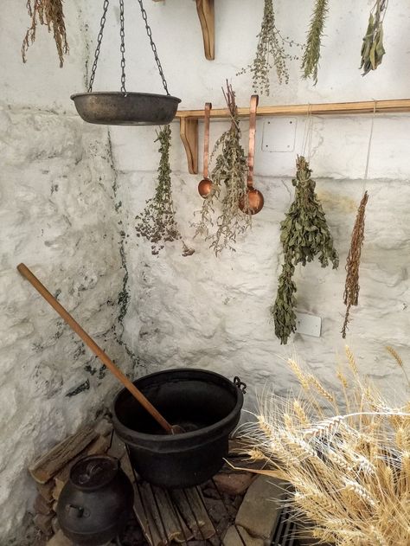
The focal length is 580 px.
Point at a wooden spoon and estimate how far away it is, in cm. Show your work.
Pixel: (99, 352)
Edges: (19, 266), (175, 433)
Apparent size = √((175 - 19)² + (433 - 266)²) = 229 px
Physical size ≈ 62.6 cm
Distance from the camera = focal length × physical size / apparent size = 580 × 62.6 / 229 = 158.6 cm
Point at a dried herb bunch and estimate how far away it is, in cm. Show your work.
Pixel: (300, 246)
Edges: (285, 343), (304, 157)
Apparent size = √((304 - 285)² + (343 - 157)²) = 187 px
Physical size ≈ 46.8 cm
Distance from the camera = focal length × physical size / apparent size = 580 × 46.8 / 187 = 145.2 cm
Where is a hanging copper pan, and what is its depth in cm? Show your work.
Pixel: (125, 108)
Edges: (75, 105), (176, 109)
Apparent size = √((176 - 75)² + (109 - 105)²) = 101 px
Physical size ≈ 22.5 cm
Distance from the camera = focal length × physical size / apparent size = 580 × 22.5 / 101 = 129.2 cm
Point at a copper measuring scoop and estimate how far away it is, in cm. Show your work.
Pixel: (251, 163)
Edges: (252, 214), (253, 95)
Apparent size = √((253 - 252)² + (214 - 95)²) = 119 px
Physical size ≈ 32.2 cm
Distance from the camera = focal length × physical size / apparent size = 580 × 32.2 / 119 = 156.9 cm
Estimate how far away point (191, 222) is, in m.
1.773
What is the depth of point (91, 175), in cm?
178.1
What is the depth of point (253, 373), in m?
1.808
